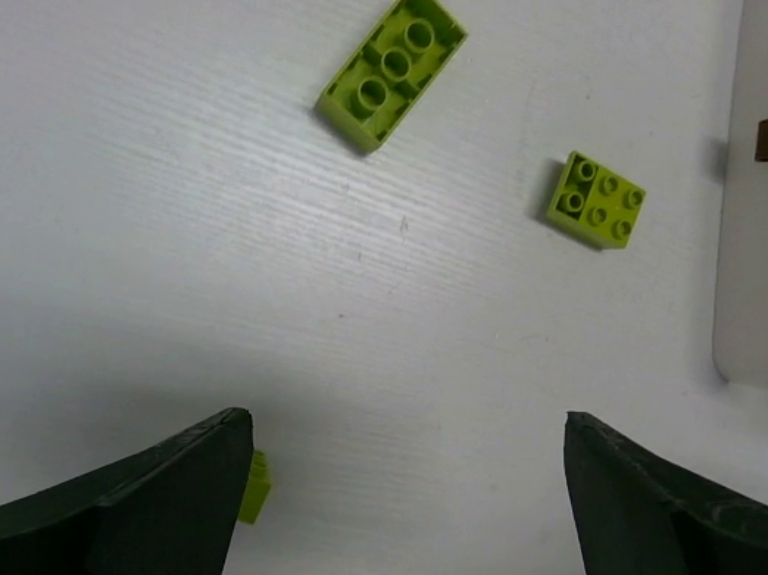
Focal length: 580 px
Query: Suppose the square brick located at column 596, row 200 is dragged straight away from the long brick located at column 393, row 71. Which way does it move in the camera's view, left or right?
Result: right
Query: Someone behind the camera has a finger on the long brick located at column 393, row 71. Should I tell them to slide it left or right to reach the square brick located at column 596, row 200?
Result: right
